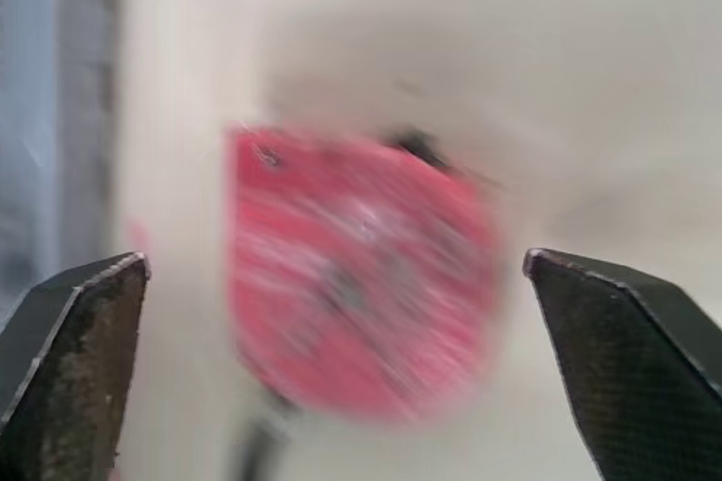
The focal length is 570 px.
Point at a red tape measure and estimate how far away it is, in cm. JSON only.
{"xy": [358, 274], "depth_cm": 10.4}
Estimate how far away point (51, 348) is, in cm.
6.3
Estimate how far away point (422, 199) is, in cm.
9.7
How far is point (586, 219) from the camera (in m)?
0.10
